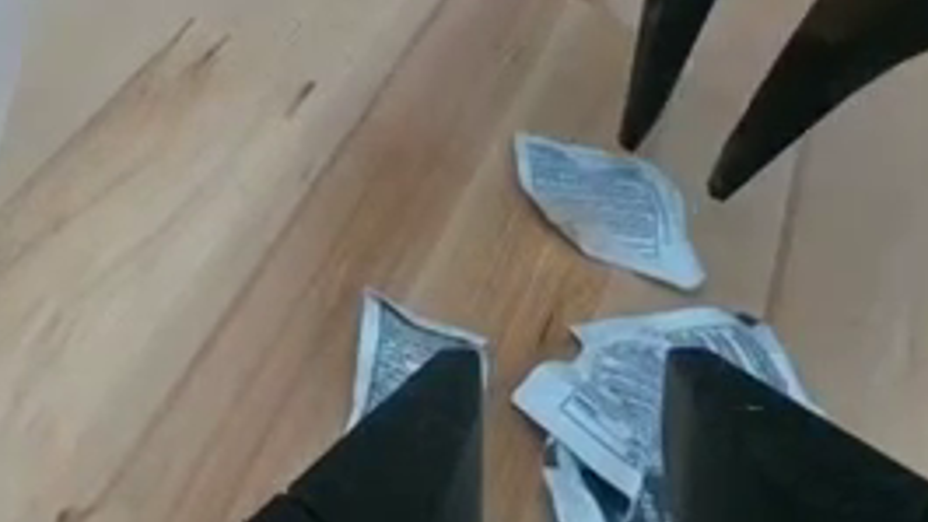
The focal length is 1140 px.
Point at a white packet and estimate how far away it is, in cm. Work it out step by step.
Location: (604, 197)
Opposite edges: (518, 174), (687, 233)
Apparent size = √((687 - 518)² + (233 - 174)²) = 179 px
Physical size ≈ 4.9 cm
Distance from the camera = focal length · physical size / apparent size = 1140 · 4.9 / 179 = 31.2 cm
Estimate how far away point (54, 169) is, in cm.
25.4
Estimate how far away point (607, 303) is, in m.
0.29
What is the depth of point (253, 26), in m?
0.31
